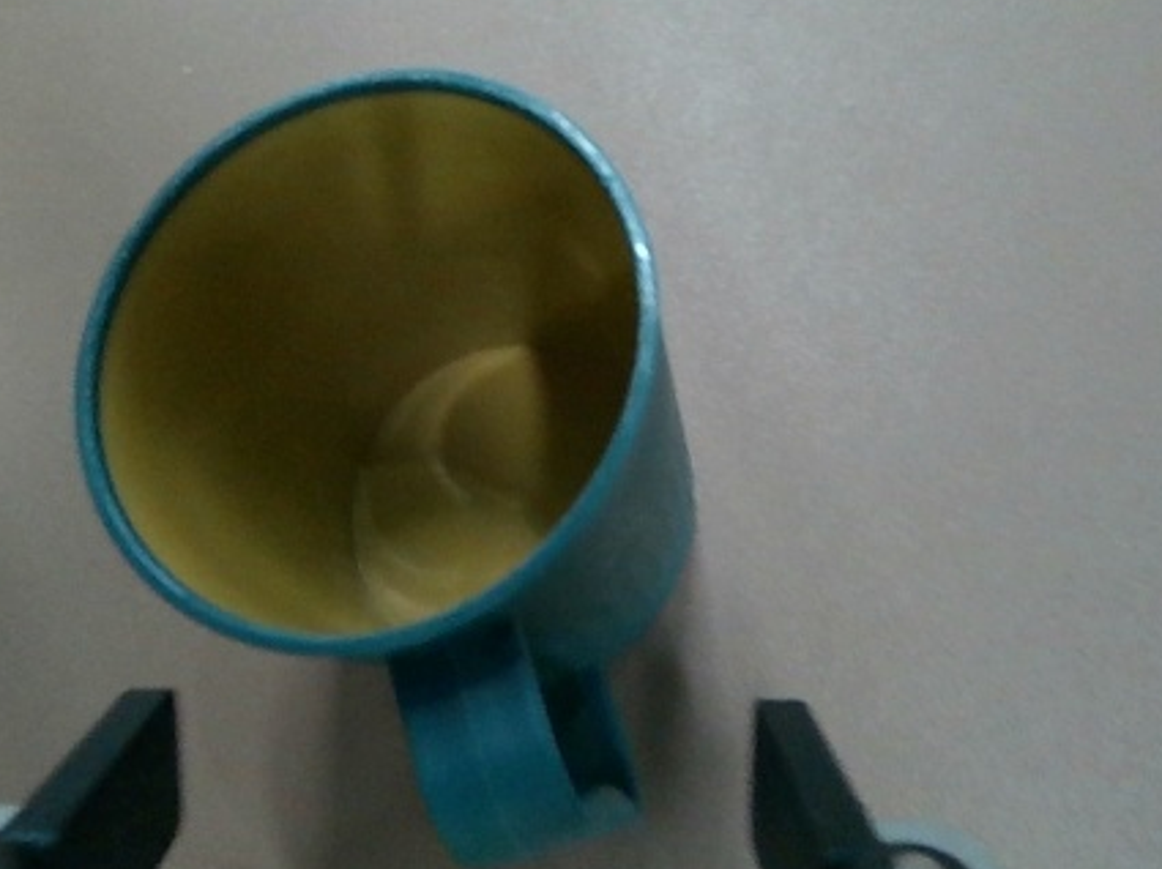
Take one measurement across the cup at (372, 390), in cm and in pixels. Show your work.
Physical size ≈ 10.3 cm
Endpoints: (320, 89), (454, 853)
Size in pixels = √((454 − 320)² + (853 − 89)²) = 776 px
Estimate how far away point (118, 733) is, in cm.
13.7
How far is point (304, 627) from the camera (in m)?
0.161
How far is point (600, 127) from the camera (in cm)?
25.4
